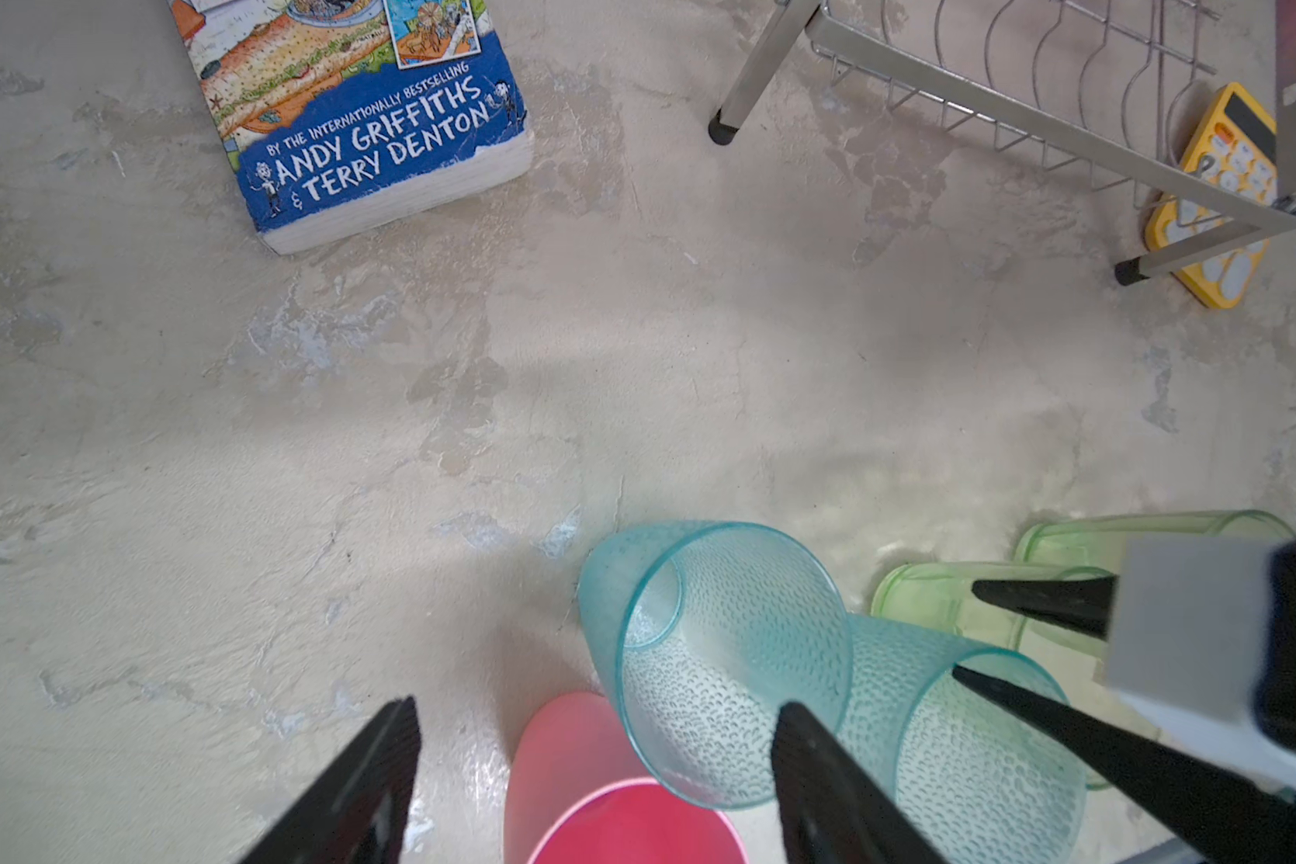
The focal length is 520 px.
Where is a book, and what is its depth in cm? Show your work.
Location: (362, 112)
Edges: (215, 124), (495, 29)
Apparent size = √((495 - 215)² + (124 - 29)²) = 296 px
Physical size ≈ 12.9 cm
Distance = focal length × physical size / apparent size = 520 × 12.9 / 296 = 22.7 cm
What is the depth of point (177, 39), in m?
0.245
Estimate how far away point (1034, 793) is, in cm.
18.9
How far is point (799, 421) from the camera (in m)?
0.298
